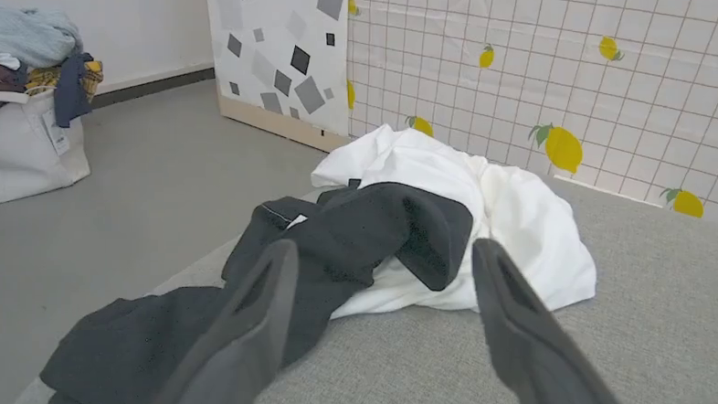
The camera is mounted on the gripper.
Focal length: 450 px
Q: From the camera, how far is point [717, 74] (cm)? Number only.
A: 78.2
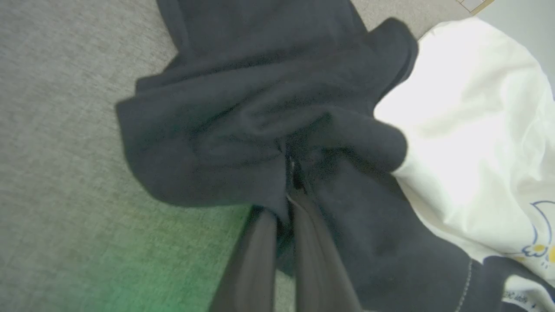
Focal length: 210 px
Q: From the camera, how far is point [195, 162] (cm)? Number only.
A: 9.3
